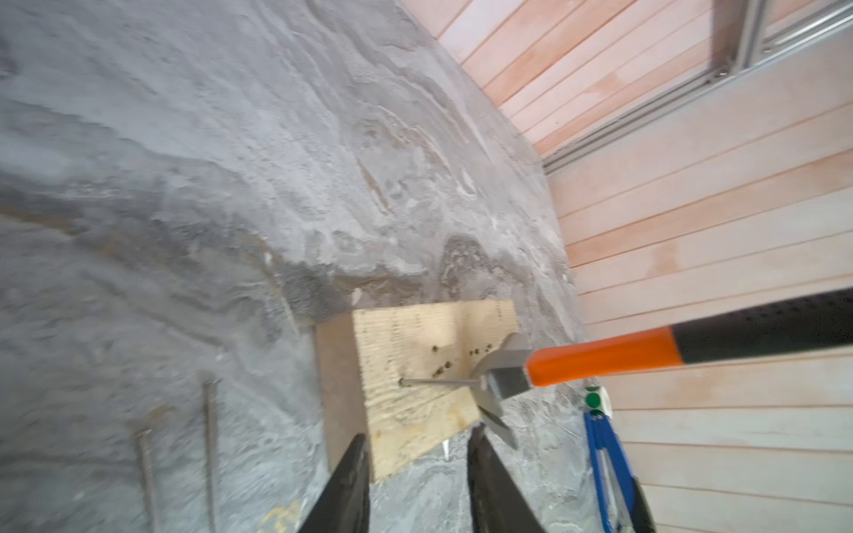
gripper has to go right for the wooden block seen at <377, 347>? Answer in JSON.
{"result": false}

